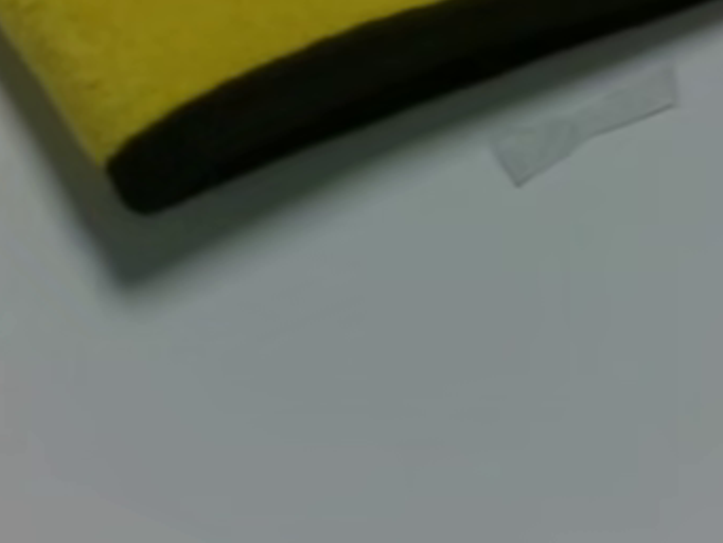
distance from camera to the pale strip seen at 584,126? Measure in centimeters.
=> About 23 cm from the camera.
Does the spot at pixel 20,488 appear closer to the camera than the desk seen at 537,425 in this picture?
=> yes
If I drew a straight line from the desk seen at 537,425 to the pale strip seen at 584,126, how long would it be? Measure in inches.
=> Roughly 2 in in a straight line.
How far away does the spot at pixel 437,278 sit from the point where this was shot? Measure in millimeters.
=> 221 mm or so.
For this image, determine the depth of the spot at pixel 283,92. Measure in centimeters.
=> I'd say 18 cm.
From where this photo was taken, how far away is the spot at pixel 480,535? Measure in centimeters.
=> 23 cm or so.
